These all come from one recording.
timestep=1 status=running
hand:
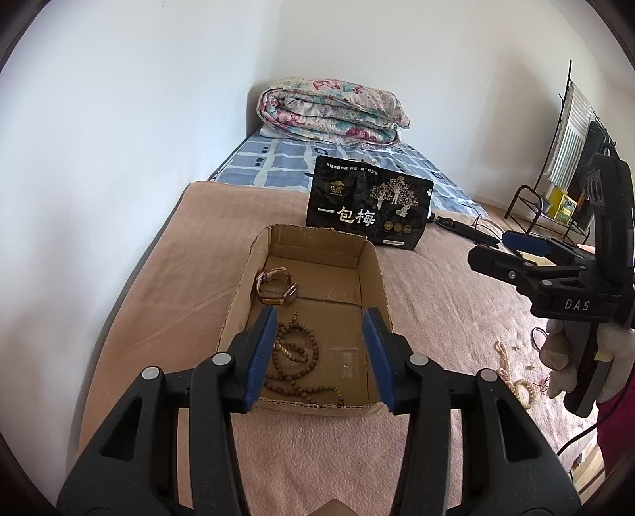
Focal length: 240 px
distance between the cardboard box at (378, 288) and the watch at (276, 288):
144 millimeters
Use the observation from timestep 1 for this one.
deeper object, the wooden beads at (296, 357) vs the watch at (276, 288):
the watch
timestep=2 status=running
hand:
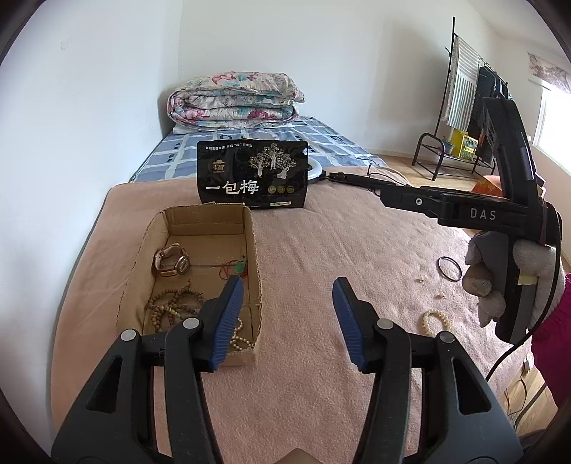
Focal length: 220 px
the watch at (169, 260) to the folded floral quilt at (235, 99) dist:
988 millimeters
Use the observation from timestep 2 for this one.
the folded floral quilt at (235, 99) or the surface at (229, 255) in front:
the surface at (229, 255)
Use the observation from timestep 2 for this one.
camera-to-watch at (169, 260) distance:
333 millimeters
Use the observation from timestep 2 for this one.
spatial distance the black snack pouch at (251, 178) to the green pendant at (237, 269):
206 millimeters
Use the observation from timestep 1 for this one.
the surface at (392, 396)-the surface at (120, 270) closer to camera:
the surface at (392, 396)
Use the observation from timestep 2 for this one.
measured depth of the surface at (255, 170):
452 millimeters
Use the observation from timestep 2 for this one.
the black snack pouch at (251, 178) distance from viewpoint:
455 millimeters
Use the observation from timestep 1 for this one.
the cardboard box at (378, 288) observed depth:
314 millimeters
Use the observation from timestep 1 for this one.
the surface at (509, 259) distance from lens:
126 millimeters
